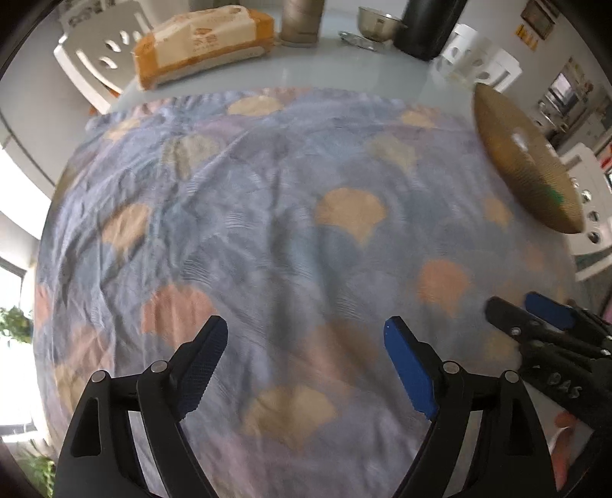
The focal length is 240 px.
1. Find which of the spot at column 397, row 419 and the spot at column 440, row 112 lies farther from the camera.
the spot at column 440, row 112
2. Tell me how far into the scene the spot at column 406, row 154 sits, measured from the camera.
200mm
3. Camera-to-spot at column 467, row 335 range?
146mm
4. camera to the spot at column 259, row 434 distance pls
107mm
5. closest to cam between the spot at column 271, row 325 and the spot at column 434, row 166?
the spot at column 271, row 325
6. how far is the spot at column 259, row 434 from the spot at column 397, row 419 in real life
88mm
